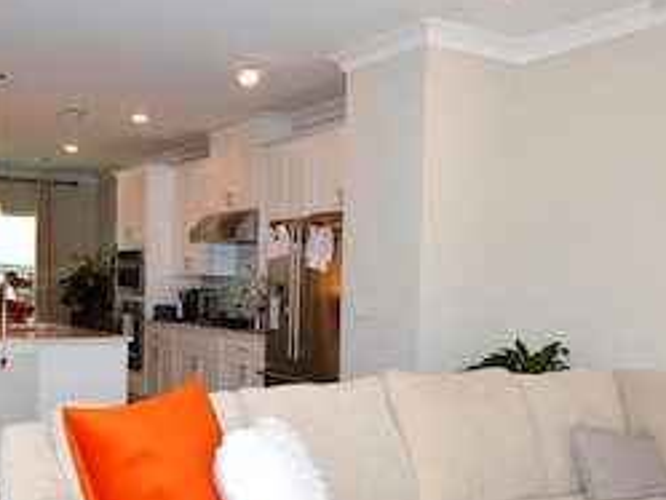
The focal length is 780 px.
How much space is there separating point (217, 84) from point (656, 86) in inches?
114

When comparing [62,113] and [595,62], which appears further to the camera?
[62,113]

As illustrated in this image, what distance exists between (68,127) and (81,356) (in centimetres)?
307

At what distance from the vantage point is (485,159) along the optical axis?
465 cm

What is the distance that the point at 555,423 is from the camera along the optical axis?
10.9ft

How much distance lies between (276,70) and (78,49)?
128cm

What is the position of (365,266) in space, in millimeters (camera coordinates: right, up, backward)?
(173, -99, -4702)

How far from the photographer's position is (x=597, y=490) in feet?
10.2

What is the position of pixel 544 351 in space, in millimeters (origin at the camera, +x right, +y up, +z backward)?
(1109, -547, -4273)

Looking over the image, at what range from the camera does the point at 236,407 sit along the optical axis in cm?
261

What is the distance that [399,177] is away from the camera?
449cm

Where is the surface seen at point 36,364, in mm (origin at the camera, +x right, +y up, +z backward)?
(-1912, -736, -4844)

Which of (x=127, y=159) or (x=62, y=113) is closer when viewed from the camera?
(x=62, y=113)

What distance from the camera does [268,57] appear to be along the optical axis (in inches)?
194

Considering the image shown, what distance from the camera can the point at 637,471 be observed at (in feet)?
10.5

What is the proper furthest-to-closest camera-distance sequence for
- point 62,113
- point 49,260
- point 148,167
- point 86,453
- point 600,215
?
point 49,260 > point 148,167 > point 62,113 > point 600,215 > point 86,453

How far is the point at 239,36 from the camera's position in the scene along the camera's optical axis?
14.8 feet

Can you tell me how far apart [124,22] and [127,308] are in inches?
192

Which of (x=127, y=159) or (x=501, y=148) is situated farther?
(x=127, y=159)

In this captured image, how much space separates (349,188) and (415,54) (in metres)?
0.89

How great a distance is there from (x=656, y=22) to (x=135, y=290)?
5.92 metres

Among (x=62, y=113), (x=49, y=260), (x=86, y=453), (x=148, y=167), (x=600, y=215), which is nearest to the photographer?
(x=86, y=453)

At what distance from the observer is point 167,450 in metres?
2.06
